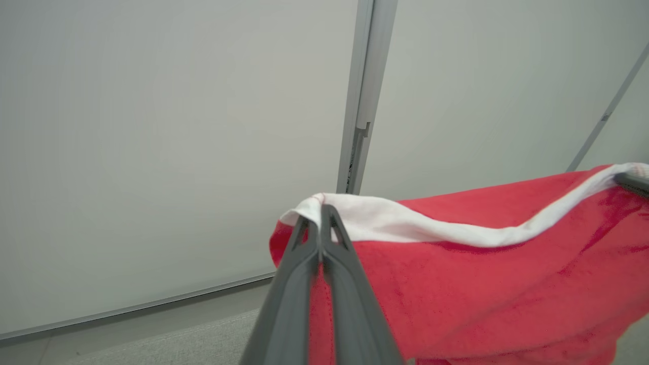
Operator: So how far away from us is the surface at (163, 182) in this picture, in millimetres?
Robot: 429mm.
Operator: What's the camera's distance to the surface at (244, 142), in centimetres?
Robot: Roughly 45.2cm.
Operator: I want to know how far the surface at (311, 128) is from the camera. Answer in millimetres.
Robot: Somewhere near 492mm.
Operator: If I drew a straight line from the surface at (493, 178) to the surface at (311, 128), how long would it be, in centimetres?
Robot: About 73.2cm.
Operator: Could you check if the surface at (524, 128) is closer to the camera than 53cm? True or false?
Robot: false
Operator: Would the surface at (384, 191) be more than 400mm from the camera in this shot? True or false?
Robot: true
